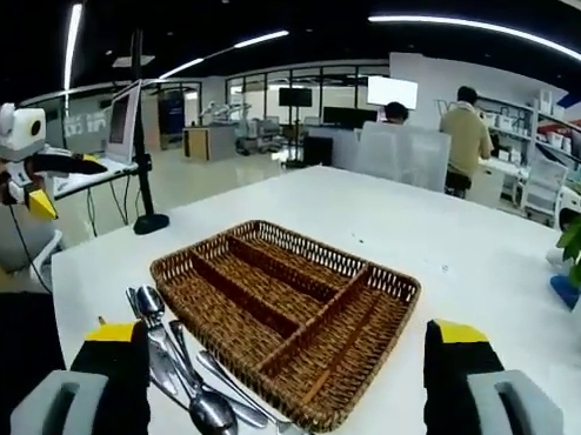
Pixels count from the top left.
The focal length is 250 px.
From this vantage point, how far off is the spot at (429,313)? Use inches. 13.4
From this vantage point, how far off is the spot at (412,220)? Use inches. 27.4
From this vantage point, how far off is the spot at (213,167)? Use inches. 184.5
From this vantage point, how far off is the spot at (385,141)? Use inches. 43.1
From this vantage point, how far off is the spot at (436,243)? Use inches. 22.5
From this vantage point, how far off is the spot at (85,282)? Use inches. 13.9
